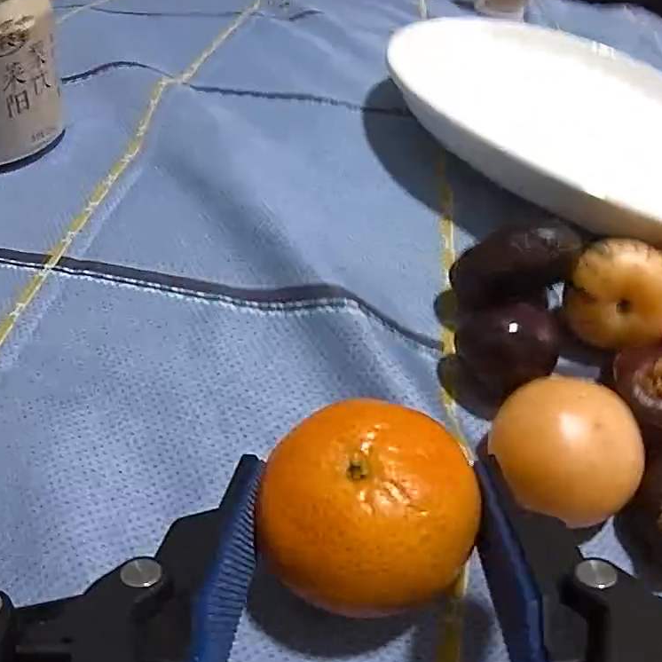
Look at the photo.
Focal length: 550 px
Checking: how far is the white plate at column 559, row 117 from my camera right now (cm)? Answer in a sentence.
The depth of the white plate at column 559, row 117 is 30.5 centimeters.
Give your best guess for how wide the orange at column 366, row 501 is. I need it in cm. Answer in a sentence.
The orange at column 366, row 501 is approximately 4.4 centimeters in width.
